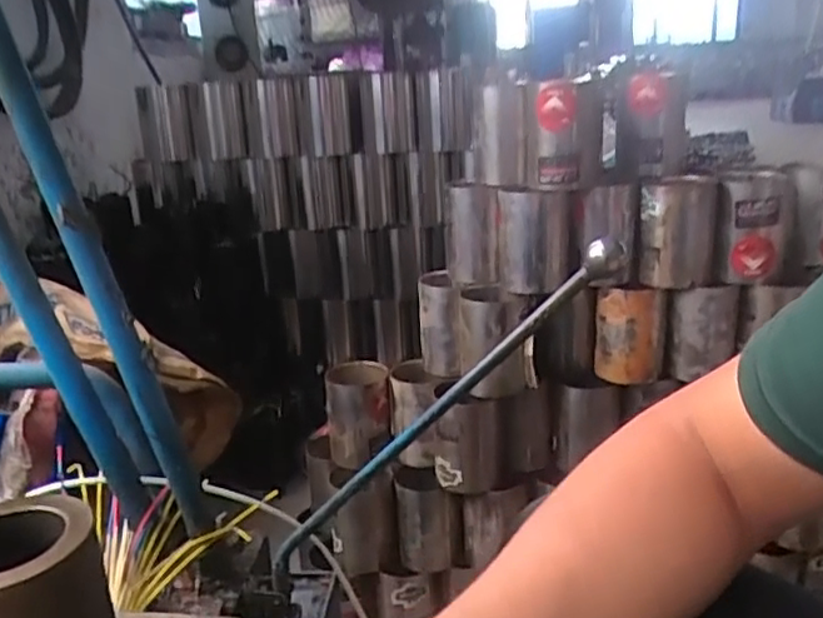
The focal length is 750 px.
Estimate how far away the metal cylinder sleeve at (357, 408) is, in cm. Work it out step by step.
Edges: (355, 360), (357, 469)
Real size ≈ 16.0 cm
Size in the image = √((357 − 355)² + (469 − 360)²) = 109 px
Distance = focal length × real size ÷ size in the image = 750 × 16.0 ÷ 109 = 110.1 cm
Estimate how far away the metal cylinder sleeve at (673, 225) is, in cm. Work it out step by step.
Edges: (677, 176), (677, 289)
Real size ≈ 14.8 cm
Size in the image = 289 − 176 = 113 px
Distance = focal length × real size ÷ size in the image = 750 × 14.8 ÷ 113 = 98.2 cm
